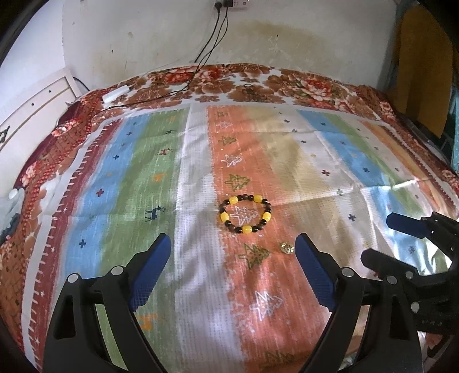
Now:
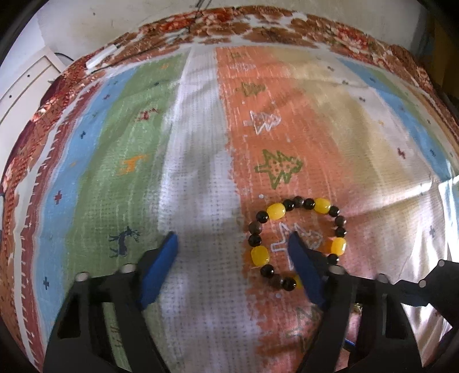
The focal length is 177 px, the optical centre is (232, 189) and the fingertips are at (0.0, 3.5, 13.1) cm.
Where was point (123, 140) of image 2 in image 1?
[151, 164]
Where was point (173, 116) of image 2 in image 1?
[181, 154]
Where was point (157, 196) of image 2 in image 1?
[176, 192]
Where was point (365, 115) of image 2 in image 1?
[300, 152]
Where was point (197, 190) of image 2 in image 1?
[196, 191]
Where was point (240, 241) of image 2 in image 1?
[216, 212]
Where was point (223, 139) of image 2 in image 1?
[209, 168]
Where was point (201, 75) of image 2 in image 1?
[198, 129]
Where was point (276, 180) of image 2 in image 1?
[235, 187]
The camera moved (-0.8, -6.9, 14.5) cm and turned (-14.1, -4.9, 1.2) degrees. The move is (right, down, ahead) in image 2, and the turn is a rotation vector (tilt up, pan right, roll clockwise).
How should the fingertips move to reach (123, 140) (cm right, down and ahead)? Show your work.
In image 1: (151, 164)
Lens distortion: too large to triangulate
Estimated depth ~ 17.7 cm
Right of the camera ~ -13.1 cm
Down from the camera ~ -5.9 cm
From the fingertips = (right, down, depth) - fingertips = (-13.1, -5.9, 17.7) - (0.0, 3.5, 13.1) = (-13.1, -9.4, 4.6) cm
Between the fingers? no
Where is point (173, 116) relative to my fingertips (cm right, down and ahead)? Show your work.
In image 1: (181, 154)
Lens distortion: too large to triangulate
Estimated depth ~ 19.0 cm
Right of the camera ~ -7.1 cm
Down from the camera ~ -8.7 cm
From the fingertips = (right, down, depth) - fingertips = (-7.1, -8.7, 19.0) - (0.0, 3.5, 13.1) = (-7.1, -12.2, 5.9) cm
Between the fingers? no
